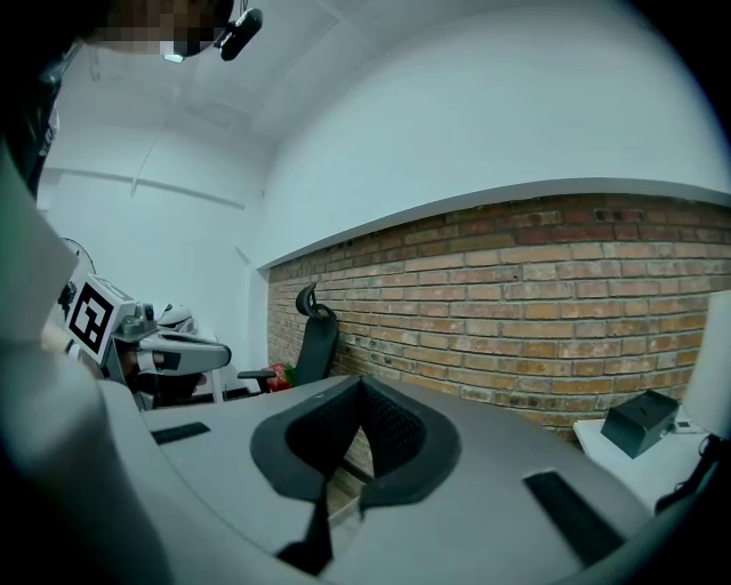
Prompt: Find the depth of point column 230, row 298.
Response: Close to 156 cm.

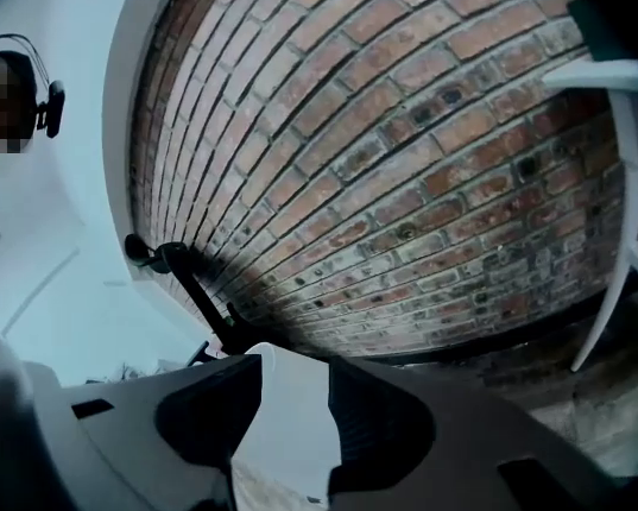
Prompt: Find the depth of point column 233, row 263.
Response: Close to 67 cm.

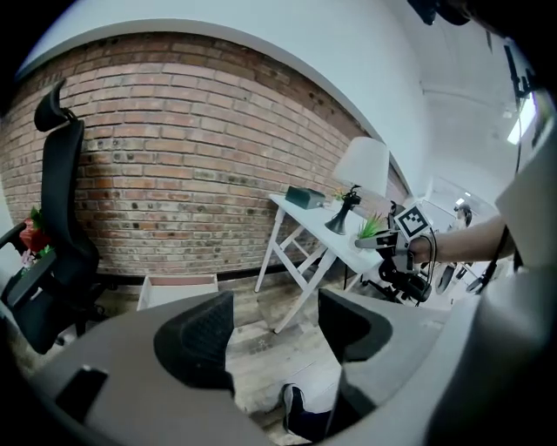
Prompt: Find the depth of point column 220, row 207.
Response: Close to 71 cm.

